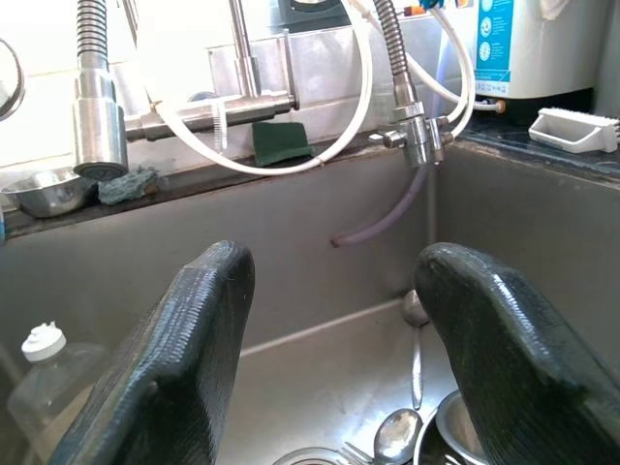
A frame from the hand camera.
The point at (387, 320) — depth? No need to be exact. The point at (387, 320) sits about 0.50 metres away.
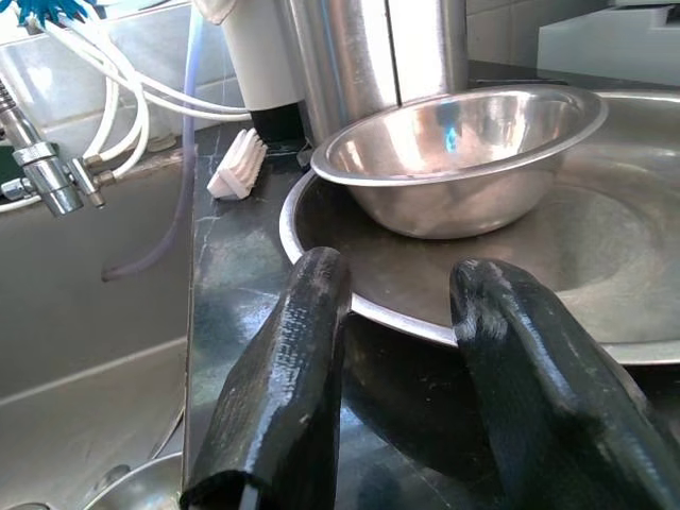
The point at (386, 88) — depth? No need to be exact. The point at (386, 88) sits about 0.25 metres away.
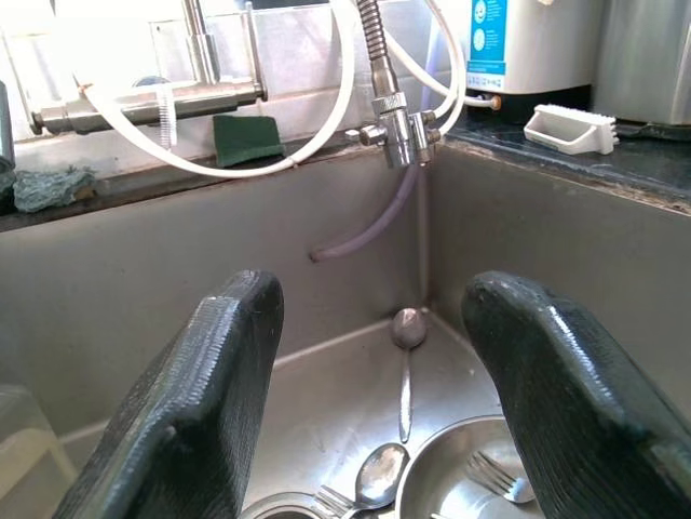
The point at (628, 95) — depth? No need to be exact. The point at (628, 95) sits about 0.34 metres away.
